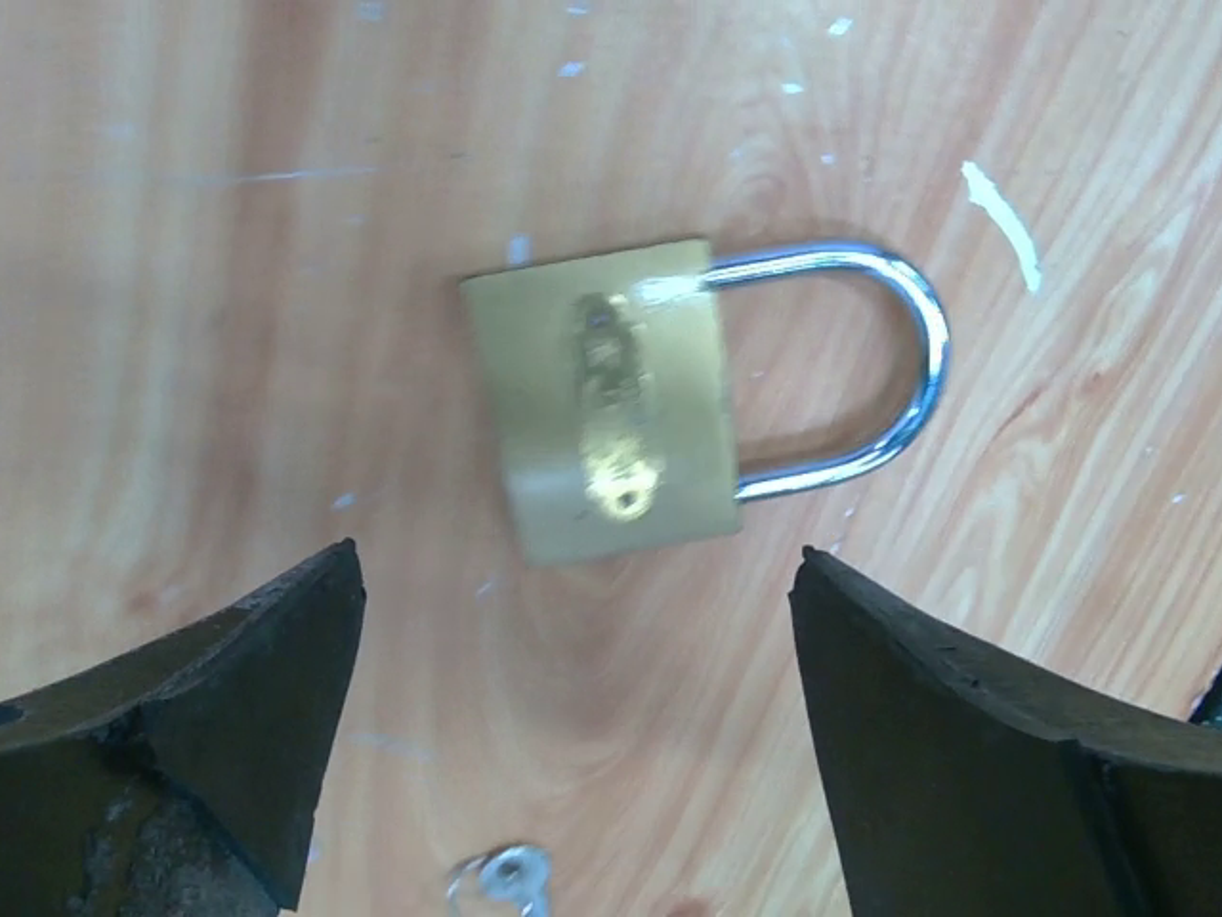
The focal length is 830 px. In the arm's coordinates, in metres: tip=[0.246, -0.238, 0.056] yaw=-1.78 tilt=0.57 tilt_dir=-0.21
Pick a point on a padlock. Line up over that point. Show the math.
Padlock: pixel (596, 325)
Where the gripper would land: (577, 498)
Gap right in the image ≈ 0.003 m
Gap up in the image ≈ 0.037 m
Image right, in the arm's axes = (cos(yaw), sin(yaw)) = (cos(-1.78), sin(-1.78)) = (-0.208, -0.978)
Image up, in the arm's axes = (-sin(yaw), cos(yaw)) = (0.978, -0.208)
Move = gap right · image right + gap up · image up = 0.003 · (-0.208, -0.978) + 0.037 · (0.978, -0.208) = (0.036, -0.011) m
New position = tip + move = (0.246, -0.238) + (0.036, -0.011) = (0.282, -0.249) m
Distance to move = √(0.036² + (-0.011)²) = 0.038 m
Lined up to begin with (within 0.02 m)? 0.038 ≥ 0.02, so no
